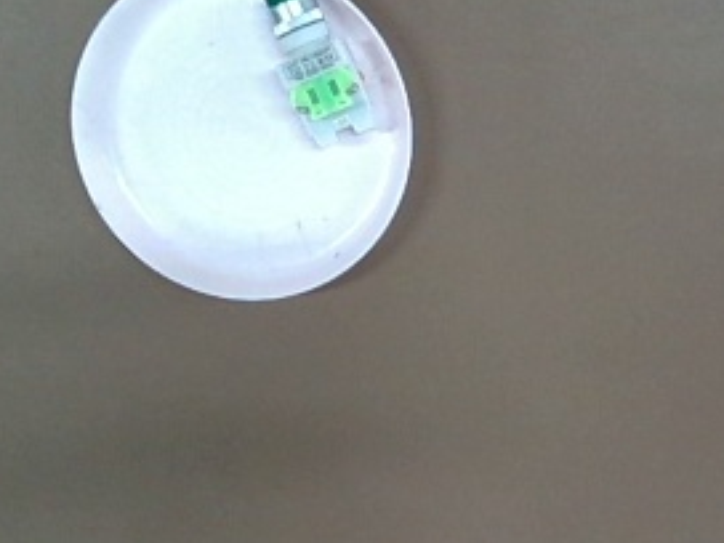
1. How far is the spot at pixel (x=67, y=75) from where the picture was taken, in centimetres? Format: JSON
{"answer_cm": 59.8}
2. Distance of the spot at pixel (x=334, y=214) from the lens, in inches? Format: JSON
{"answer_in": 23.3}
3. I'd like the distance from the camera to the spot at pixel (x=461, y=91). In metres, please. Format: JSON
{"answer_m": 0.568}
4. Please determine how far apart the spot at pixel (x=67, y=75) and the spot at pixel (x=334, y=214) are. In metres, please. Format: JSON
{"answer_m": 0.164}
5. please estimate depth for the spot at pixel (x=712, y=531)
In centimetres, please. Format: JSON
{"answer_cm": 60.6}
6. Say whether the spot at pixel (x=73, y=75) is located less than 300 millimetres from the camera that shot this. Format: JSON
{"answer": false}
